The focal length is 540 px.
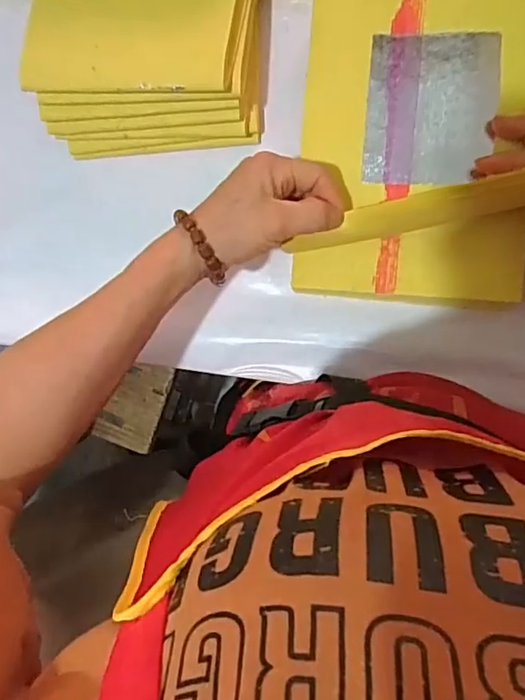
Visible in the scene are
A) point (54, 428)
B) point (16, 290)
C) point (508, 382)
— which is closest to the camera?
point (54, 428)

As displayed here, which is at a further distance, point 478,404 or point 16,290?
point 16,290

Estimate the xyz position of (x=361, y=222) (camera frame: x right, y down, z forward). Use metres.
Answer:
(0.065, -0.084, 0.355)

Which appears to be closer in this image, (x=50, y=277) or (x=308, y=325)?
(x=308, y=325)

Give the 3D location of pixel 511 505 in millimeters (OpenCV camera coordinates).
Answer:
(81, 50, 182)

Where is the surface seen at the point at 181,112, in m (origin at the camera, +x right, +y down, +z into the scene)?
(-0.060, -0.178, 0.397)

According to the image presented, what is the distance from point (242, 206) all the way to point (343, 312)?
0.15m

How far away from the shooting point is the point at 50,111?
41.0 centimetres

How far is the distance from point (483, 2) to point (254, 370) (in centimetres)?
31.2

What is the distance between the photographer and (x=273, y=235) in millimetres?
327

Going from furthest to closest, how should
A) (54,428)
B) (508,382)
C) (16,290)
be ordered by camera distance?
(16,290) > (508,382) > (54,428)

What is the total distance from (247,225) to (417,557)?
0.22m

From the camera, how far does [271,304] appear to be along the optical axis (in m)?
0.45

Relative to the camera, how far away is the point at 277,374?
45.4 centimetres

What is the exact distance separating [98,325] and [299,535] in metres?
0.20

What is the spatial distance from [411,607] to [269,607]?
0.04 m

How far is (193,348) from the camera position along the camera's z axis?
454mm

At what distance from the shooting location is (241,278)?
0.45m

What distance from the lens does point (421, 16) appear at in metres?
0.37

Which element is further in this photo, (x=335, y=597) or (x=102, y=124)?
(x=102, y=124)

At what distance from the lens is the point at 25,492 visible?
0.30m

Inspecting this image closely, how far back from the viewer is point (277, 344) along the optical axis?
17.85 inches

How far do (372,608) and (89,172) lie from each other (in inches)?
17.74
